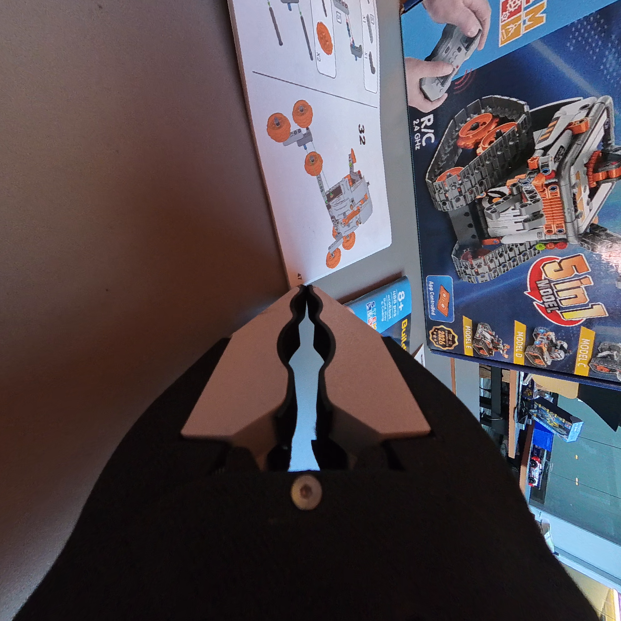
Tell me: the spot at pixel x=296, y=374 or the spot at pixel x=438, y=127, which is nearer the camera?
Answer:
the spot at pixel x=296, y=374
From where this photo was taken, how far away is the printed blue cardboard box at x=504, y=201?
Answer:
21.2 centimeters
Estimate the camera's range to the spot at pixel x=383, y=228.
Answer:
21.6 centimeters
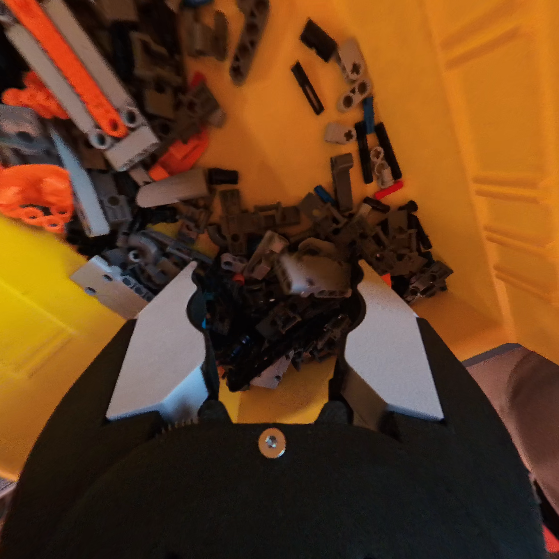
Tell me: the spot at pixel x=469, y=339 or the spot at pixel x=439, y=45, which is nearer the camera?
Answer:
the spot at pixel x=439, y=45
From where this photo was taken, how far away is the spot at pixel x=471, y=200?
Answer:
9.9 centimeters
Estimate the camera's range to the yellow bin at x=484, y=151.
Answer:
8.2 centimeters
